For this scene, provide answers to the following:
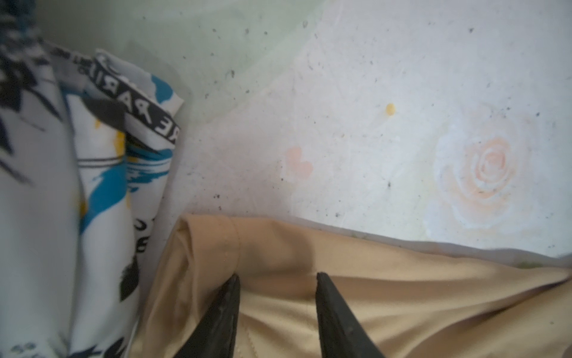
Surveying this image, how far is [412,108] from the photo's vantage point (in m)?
0.113

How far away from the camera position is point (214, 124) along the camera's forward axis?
8.9 cm

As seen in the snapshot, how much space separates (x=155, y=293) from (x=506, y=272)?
21.4 centimetres

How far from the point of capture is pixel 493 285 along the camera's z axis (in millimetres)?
133

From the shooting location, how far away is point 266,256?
95 mm

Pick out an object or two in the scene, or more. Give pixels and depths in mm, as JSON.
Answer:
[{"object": "printed garment", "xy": [102, 186], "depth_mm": 59}]

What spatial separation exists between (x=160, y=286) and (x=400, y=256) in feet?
0.412

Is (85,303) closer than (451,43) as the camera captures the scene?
Yes

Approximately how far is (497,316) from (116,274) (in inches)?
9.12

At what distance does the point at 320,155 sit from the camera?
102 mm

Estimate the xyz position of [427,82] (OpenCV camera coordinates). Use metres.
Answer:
(0.084, -0.048, 0.113)

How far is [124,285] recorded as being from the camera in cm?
6.9

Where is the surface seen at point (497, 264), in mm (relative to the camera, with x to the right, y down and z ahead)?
(148, 58, 136)

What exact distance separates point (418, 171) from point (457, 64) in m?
0.062

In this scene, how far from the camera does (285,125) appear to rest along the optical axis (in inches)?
3.81

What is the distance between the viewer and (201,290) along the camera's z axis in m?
0.082

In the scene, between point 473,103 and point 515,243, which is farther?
point 515,243

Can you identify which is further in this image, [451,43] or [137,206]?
[451,43]
